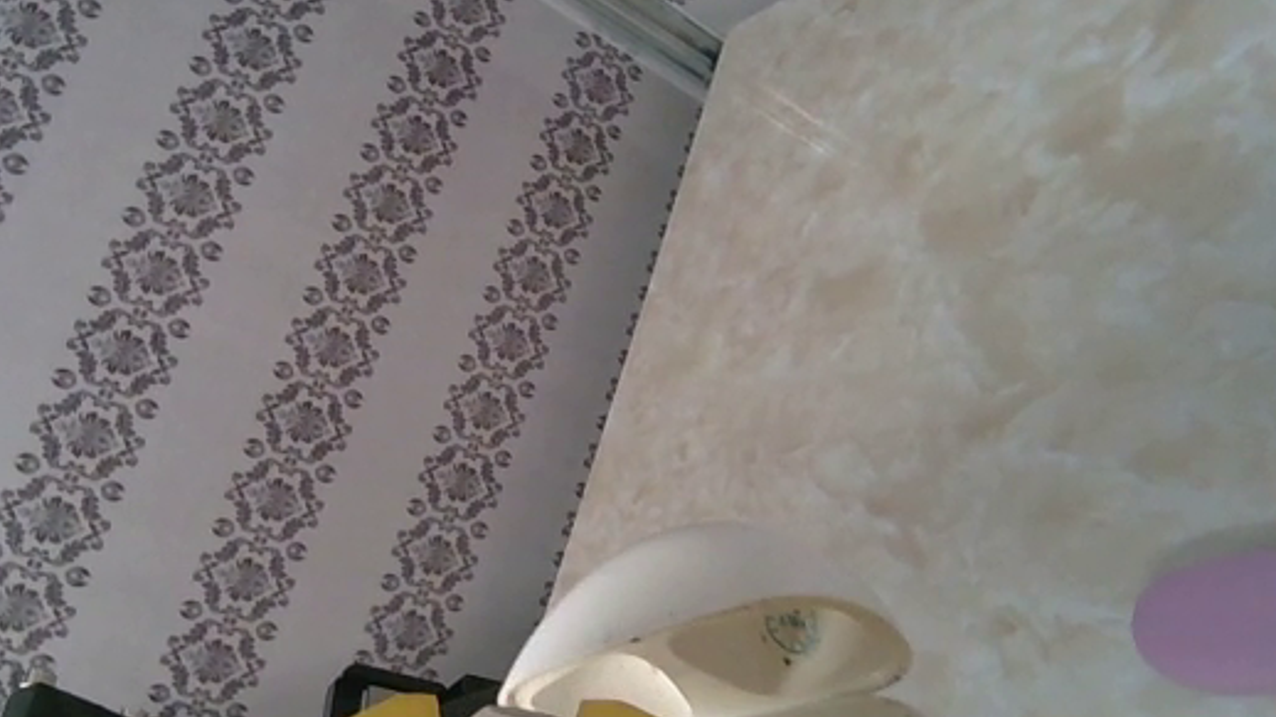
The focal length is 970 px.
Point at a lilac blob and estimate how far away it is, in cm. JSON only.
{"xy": [1220, 622], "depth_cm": 30.5}
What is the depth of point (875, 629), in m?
0.092
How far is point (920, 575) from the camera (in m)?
0.442
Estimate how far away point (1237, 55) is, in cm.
40.0
